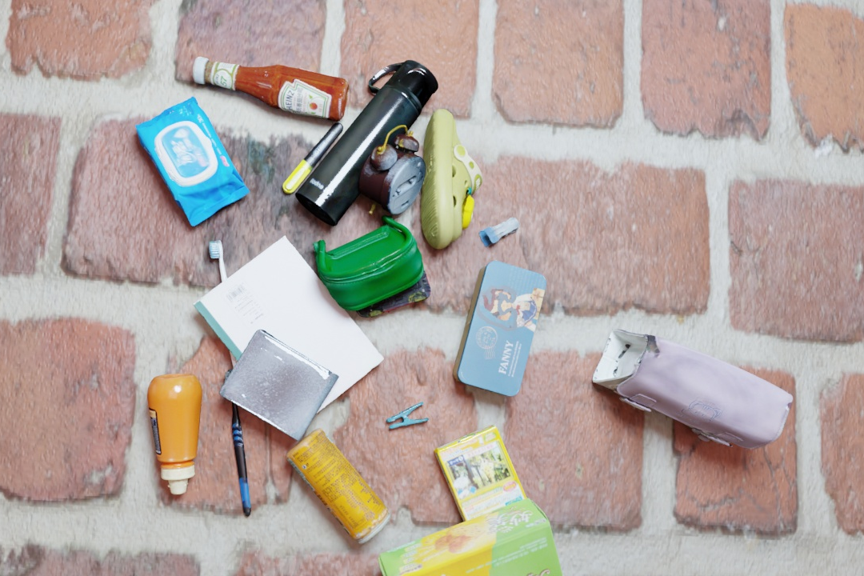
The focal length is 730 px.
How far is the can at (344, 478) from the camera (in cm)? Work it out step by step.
Edge pixels: (301, 440), (378, 532)
True size ≈ 15.2 cm
Apparent size = sqrt((378 - 301)^2 + (532 - 440)^2) = 120 px
Distance = focal length * true size / apparent size = 730 * 15.2 / 120 = 92.5 cm
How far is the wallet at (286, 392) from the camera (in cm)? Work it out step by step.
Edge pixels: (237, 360), (319, 409)
True size ≈ 12.0 cm
Apparent size = sqrt((319 - 237)^2 + (409 - 360)^2) = 96 px
Distance = focal length * true size / apparent size = 730 * 12.0 / 96 = 91.2 cm
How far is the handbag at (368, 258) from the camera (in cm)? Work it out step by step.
Edge pixels: (318, 278), (416, 241)
True size ≈ 13.5 cm
Apparent size = sqrt((416 - 318)^2 + (278 - 241)^2) = 105 px
Distance = focal length * true size / apparent size = 730 * 13.5 / 105 = 93.9 cm
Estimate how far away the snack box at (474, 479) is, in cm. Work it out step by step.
Edge pixels: (465, 436), (496, 509)
True size ≈ 10.5 cm
Apparent size = sqrt((496 - 465)^2 + (509 - 436)^2) = 79 px
Distance = focal length * true size / apparent size = 730 * 10.5 / 79 = 97.0 cm
